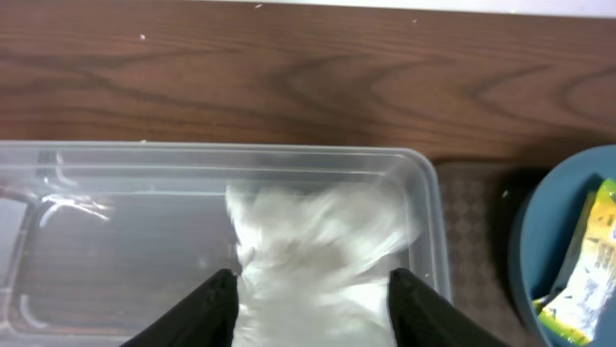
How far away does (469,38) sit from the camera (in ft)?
1.10

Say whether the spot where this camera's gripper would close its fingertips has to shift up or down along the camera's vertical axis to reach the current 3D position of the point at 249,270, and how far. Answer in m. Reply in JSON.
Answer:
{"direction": "down", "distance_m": 0.043}

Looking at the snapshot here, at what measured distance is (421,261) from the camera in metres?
0.26

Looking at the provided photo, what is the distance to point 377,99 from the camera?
1.024 feet

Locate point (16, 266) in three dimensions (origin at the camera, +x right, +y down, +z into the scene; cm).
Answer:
(-24.3, 7.7, 25.7)

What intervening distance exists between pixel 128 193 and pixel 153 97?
97mm

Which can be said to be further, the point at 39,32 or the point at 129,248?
the point at 39,32

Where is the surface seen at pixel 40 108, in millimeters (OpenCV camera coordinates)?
(-262, -64, 301)

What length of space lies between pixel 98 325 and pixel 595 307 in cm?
38.7

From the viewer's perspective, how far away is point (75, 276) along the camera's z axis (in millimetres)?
256

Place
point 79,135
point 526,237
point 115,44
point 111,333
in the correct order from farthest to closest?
point 115,44, point 79,135, point 526,237, point 111,333

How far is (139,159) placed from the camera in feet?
0.92

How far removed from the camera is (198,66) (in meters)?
0.32

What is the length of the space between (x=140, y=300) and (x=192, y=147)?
0.441ft

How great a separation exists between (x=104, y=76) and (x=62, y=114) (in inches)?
2.11

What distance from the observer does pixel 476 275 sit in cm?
26.3

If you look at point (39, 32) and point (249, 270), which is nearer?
point (249, 270)

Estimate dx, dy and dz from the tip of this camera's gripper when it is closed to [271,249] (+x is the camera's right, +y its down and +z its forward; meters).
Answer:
(-0.030, 0.026, 0.154)

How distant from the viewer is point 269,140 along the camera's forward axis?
0.974ft

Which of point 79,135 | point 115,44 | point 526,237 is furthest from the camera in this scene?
point 115,44

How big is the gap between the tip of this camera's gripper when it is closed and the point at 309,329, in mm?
166

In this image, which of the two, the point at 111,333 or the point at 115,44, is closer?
the point at 111,333

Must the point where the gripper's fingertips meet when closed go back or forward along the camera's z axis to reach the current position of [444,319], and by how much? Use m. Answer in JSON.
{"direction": "back", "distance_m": 0.033}

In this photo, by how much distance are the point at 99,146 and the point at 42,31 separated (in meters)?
0.16

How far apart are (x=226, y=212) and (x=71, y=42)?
25.0 cm

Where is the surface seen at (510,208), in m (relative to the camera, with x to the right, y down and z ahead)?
(0.181, 0.031, 0.281)

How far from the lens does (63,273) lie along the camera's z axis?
256mm
